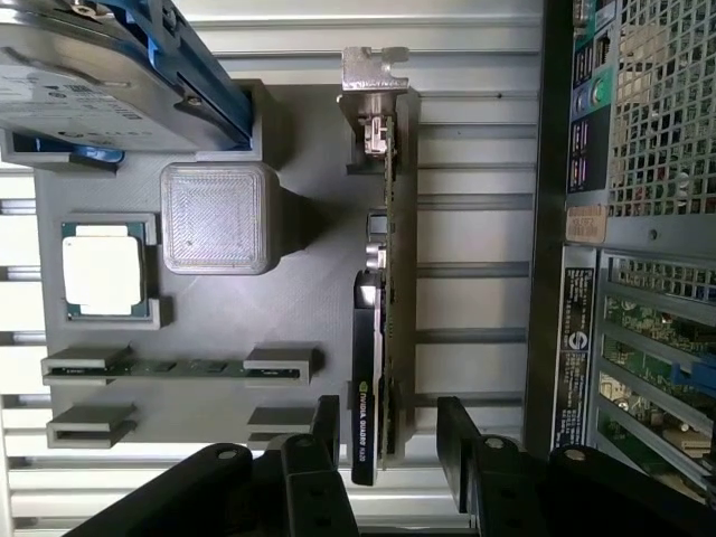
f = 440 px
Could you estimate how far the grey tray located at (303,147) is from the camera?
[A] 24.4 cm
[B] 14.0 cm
A
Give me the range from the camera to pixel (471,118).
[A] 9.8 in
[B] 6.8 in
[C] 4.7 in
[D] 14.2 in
A
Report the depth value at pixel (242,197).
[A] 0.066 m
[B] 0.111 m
B
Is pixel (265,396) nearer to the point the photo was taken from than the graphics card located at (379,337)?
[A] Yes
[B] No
B
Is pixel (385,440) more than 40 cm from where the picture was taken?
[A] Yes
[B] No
B
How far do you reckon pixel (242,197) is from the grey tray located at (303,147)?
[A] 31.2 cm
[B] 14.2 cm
B
